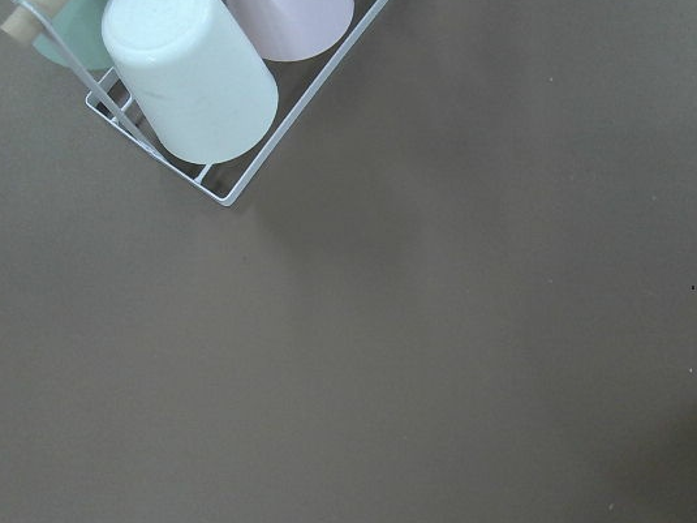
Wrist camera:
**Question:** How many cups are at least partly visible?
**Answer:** There are three cups at least partly visible.

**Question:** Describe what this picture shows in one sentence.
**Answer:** A white wire rack holding white, pale lilac and mint green cups stands on a plain grey-brown surface, at the top left of the view.

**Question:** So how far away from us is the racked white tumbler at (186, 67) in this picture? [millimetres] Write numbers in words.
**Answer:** two hundred eighty-one millimetres

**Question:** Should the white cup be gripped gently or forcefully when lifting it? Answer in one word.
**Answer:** Gently

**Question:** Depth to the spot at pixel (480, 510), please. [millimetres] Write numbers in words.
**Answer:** three hundred eighty-two millimetres

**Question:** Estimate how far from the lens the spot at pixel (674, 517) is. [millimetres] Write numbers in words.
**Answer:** three hundred seventy-eight millimetres

